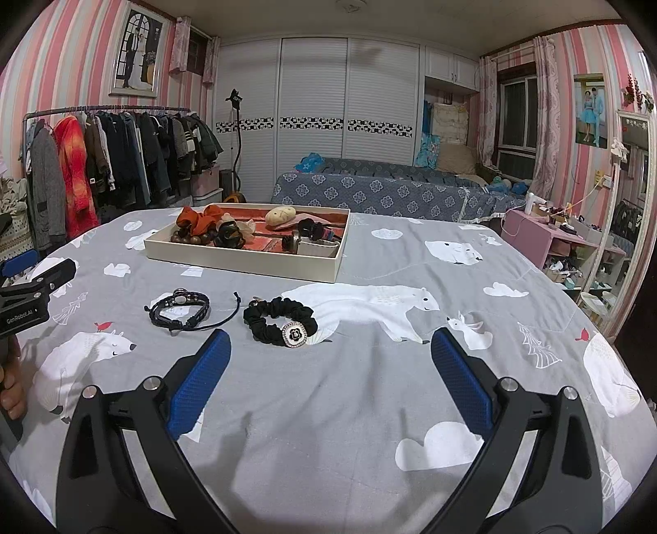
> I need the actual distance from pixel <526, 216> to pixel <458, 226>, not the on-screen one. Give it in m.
1.30 meters.
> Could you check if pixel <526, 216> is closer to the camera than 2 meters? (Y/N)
Y.
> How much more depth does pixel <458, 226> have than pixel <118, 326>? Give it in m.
0.34 meters.
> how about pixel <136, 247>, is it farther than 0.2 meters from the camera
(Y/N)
Y.
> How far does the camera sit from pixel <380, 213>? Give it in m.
1.57 meters.
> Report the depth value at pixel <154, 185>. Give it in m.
1.59 meters.
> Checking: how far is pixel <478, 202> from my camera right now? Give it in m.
1.50 meters.
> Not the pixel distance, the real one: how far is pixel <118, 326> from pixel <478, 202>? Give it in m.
1.88 meters.
